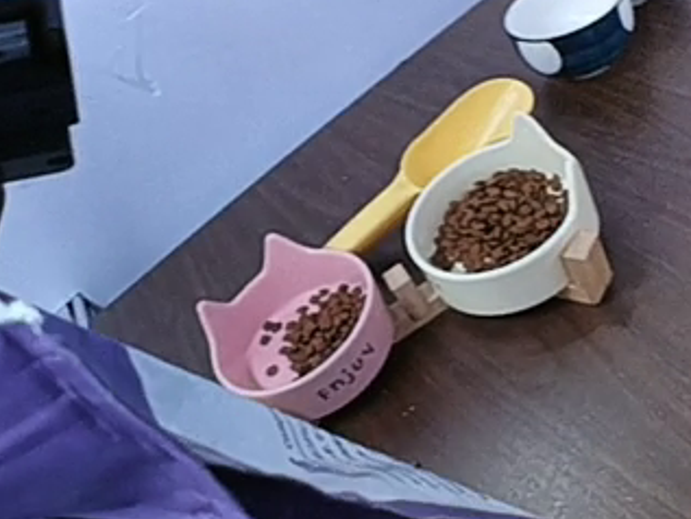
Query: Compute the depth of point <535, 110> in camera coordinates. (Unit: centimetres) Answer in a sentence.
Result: From the lens, point <535, 110> is about 61.7 centimetres away.
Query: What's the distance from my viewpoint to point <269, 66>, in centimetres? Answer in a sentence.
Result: Point <269, 66> has a depth from the camera of 79.4 centimetres.
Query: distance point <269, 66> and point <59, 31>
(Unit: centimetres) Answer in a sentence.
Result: distance from point <269, 66> to point <59, 31> is roughly 64.5 centimetres
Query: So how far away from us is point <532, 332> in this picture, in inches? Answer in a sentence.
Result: In this image, the depth of point <532, 332> is roughly 18.1 inches.
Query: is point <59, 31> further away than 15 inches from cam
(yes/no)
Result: No.
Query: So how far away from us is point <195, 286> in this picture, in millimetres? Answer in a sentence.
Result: The distance between the lens and point <195, 286> is 697 millimetres.
